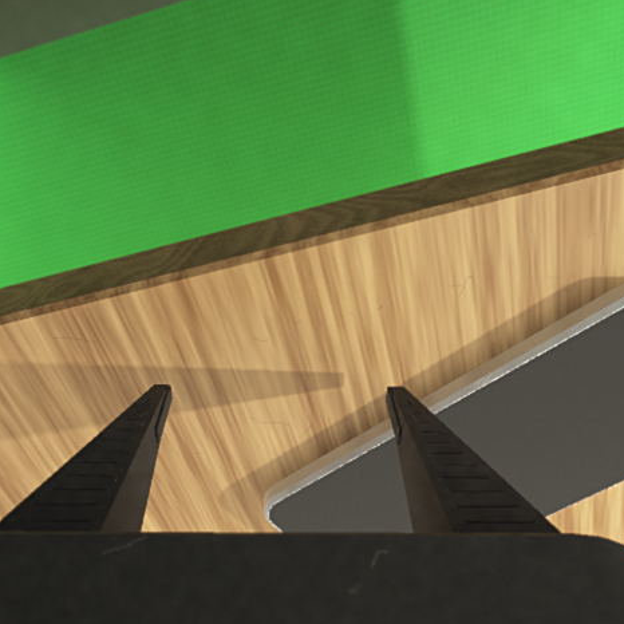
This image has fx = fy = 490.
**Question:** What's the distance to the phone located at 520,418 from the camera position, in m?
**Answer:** 0.162 m or so.

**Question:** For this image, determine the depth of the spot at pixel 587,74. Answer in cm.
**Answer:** I'd estimate 95.7 cm.

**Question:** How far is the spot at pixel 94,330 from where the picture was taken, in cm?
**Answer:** It's roughly 14.5 cm from the lens.

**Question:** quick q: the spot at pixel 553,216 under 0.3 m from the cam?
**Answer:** Yes

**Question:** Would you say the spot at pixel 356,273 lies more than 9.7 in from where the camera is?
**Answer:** No

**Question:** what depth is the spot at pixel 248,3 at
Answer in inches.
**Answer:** Maybe 33.6 in.

